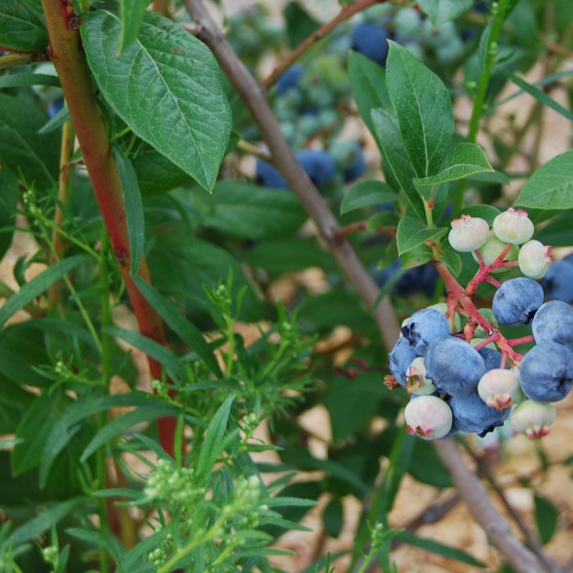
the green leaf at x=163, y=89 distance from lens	35.2 cm
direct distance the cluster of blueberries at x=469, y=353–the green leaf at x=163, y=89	9.8 cm
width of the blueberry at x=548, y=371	1.4 cm
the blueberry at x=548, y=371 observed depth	33.3 cm
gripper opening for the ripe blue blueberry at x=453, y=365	1.6 cm
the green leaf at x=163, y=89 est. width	2.6 cm
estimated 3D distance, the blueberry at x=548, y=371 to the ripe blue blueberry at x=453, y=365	2.2 cm
